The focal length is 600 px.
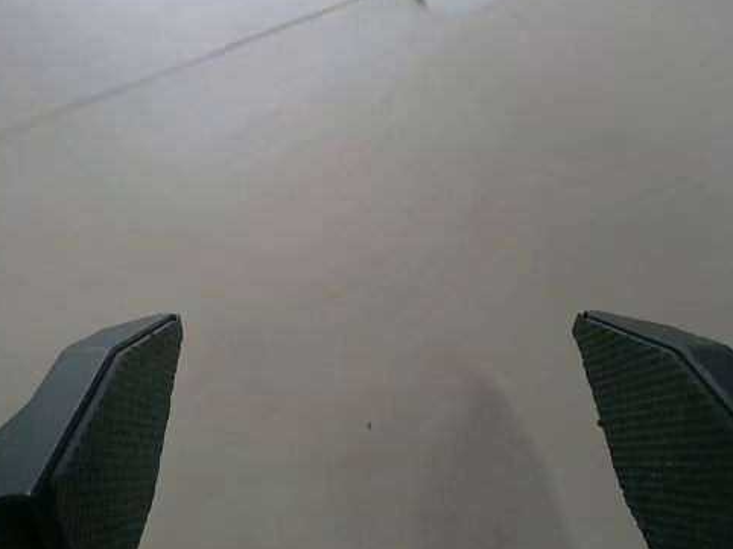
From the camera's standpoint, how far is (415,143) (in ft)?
0.647

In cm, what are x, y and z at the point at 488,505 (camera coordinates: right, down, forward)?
(2.4, 4.6, 11.8)

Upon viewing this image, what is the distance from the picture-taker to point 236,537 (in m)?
0.106

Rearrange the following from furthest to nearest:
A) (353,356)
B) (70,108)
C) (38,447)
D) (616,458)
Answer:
(70,108)
(353,356)
(616,458)
(38,447)

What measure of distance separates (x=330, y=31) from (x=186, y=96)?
6.9 centimetres

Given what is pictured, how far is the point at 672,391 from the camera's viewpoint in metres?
0.079

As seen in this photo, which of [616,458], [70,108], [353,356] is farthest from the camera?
[70,108]

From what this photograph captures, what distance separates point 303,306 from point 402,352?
2.7 centimetres

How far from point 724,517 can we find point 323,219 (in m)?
0.124

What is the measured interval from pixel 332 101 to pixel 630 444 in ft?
0.526

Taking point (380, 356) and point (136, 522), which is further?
point (380, 356)

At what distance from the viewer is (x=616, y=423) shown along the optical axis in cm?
9.3

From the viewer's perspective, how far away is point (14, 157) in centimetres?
19.1

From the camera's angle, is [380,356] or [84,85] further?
[84,85]

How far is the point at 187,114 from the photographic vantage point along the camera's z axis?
0.207 metres

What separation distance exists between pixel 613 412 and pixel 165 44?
0.725 feet

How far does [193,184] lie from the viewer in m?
0.182

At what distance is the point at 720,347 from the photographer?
81 mm

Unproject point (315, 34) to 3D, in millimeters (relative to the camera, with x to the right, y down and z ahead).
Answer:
(-21, -97, 245)

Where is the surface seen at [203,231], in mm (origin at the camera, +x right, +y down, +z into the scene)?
(-46, -12, 168)

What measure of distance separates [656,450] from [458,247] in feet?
0.295

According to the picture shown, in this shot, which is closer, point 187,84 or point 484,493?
point 484,493

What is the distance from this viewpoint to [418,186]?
183mm
